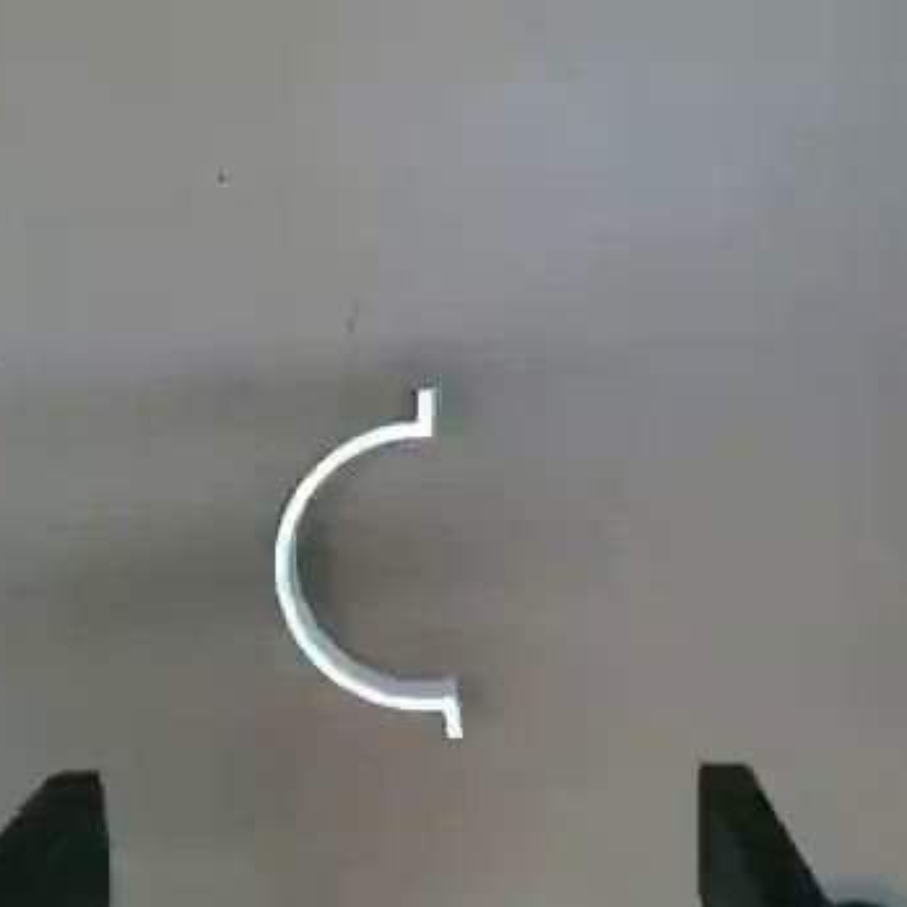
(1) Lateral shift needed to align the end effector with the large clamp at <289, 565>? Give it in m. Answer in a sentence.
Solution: Lining my fingers up with the large clamp at <289, 565> takes a sideways move of 0.090 m to the left.
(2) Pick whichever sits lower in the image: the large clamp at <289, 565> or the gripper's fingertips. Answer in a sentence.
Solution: In the image, the gripper's fingertips appear lower than the large clamp at <289, 565>.
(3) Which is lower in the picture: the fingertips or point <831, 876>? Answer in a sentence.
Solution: In the picture, point <831, 876> appears lower than the fingertips.
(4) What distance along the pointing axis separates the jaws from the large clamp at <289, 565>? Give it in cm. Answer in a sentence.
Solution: Along the tool axis, the large clamp at <289, 565> sits beyond the tool tip by 39.2 cm.
